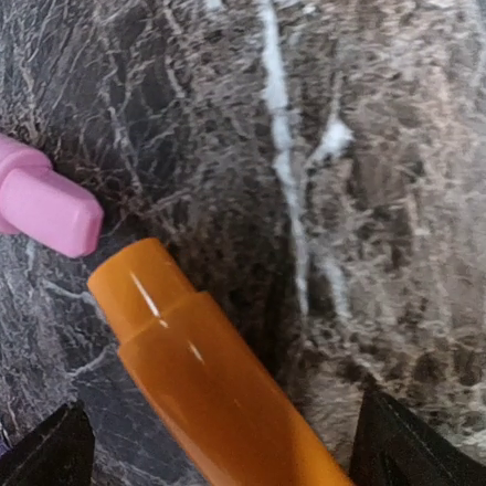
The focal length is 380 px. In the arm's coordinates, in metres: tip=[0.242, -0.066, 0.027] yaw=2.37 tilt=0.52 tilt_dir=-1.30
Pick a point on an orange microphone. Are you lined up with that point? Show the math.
Orange microphone: at (197, 376)
Going straight down, the gripper lands at: (229, 423)
Offset right in the image: about -0.005 m
Offset up in the image: about 0.019 m
Image right, in the arm's axes = (cos(yaw), sin(yaw)) = (cos(2.37), sin(2.37)) = (-0.717, 0.697)
Image up, in the arm's axes = (-sin(yaw), cos(yaw)) = (-0.697, -0.717)
Move = offset right * image right + offset up * image up = -0.005 * (-0.717, 0.697) + 0.019 * (-0.697, -0.717) = (-0.010, -0.017) m
Target = tip + move = (0.242, -0.066) + (-0.010, -0.017) = (0.232, -0.083) m
Length of the move = sqrt((-0.010)^2 + (-0.017)^2) = 0.01972 m
Lined up (within 0.02 m)? 0.01972 < 0.02, so yes
